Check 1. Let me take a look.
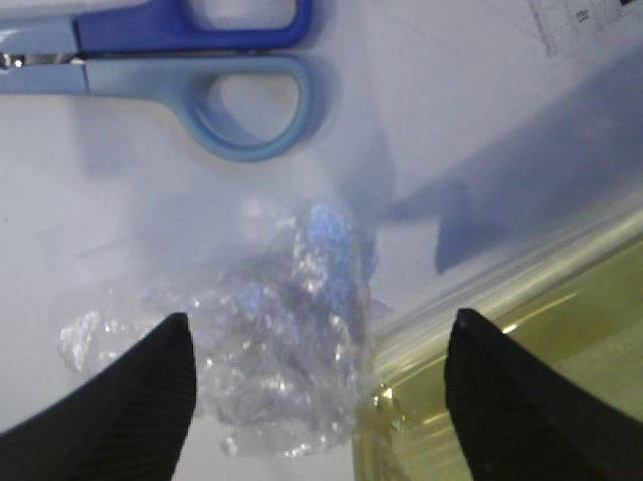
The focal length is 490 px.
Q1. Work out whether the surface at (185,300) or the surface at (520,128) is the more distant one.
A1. The surface at (185,300)

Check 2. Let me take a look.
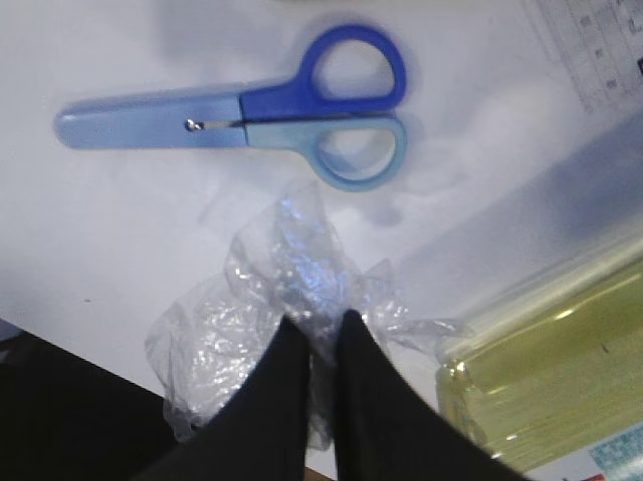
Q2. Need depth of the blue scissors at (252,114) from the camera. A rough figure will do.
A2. 168 millimetres

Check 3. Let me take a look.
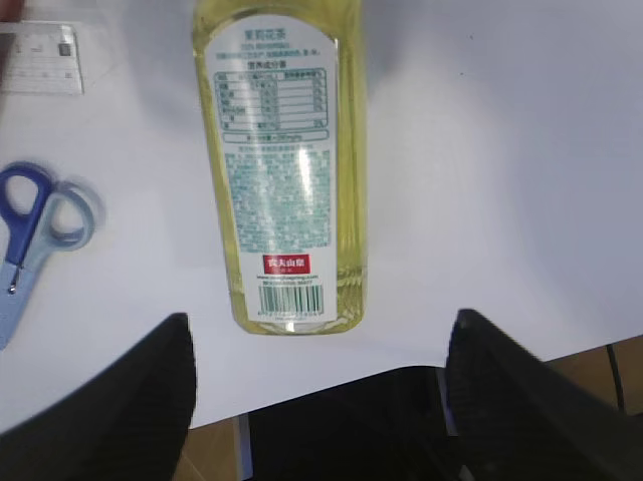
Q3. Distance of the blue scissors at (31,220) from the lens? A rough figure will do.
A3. 256 millimetres

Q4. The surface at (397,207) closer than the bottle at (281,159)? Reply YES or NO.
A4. NO

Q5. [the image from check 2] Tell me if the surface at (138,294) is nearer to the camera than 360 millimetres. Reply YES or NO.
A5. YES

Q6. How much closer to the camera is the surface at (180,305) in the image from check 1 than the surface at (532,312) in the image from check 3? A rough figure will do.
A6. 116 millimetres

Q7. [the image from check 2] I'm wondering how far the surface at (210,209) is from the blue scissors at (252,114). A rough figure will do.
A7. 46 millimetres

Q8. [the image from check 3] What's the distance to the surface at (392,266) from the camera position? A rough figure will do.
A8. 265 millimetres

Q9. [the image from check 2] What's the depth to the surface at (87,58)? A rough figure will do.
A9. 172 millimetres

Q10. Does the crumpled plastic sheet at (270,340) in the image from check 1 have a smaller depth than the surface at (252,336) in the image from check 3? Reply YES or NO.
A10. YES

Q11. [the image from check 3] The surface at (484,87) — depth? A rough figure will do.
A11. 223 millimetres

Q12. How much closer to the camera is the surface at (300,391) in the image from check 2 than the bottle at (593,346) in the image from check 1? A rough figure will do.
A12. 77 millimetres

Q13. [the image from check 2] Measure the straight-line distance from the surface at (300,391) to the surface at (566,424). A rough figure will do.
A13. 111 millimetres

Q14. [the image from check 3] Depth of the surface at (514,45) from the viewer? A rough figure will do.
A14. 215 millimetres

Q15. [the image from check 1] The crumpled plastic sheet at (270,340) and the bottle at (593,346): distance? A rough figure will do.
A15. 104 millimetres

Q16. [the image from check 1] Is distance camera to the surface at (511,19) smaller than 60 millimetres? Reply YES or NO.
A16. NO

